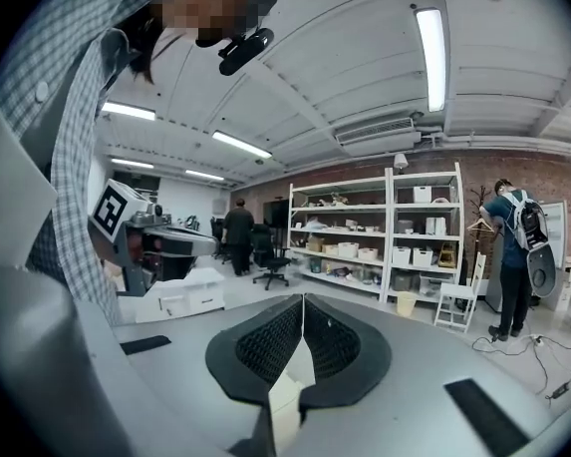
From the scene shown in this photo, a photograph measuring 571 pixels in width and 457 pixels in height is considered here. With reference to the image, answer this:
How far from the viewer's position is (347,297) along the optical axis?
2063 millimetres

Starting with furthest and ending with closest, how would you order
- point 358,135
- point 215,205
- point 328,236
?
point 215,205
point 328,236
point 358,135

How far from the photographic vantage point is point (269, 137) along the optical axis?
283.1cm

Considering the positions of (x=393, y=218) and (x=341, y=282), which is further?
(x=341, y=282)

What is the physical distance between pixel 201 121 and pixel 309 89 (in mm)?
1986

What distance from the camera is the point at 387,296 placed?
5.827 feet

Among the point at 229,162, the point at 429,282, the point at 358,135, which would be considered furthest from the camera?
the point at 229,162

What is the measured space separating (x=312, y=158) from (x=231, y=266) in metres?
3.35

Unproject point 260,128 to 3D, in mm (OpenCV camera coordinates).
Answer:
(-505, -1868, 2526)

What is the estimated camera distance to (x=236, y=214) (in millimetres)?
2835

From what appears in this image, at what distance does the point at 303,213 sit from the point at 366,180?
1.79 m

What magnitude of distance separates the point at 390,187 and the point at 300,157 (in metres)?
2.49

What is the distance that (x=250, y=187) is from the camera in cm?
550.1

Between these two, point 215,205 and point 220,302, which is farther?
point 215,205

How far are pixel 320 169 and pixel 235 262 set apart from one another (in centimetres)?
280.2

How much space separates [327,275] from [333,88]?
293.4 cm

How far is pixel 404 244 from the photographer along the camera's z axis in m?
2.05

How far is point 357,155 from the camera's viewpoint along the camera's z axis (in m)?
2.57

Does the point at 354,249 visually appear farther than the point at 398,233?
Yes

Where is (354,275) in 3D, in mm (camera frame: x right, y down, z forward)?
(1147, 813, 2342)

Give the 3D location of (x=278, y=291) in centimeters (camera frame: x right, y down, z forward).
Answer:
(-12.2, 100.7, 232.7)

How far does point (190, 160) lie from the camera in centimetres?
403.4

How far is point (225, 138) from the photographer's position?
7.463 ft
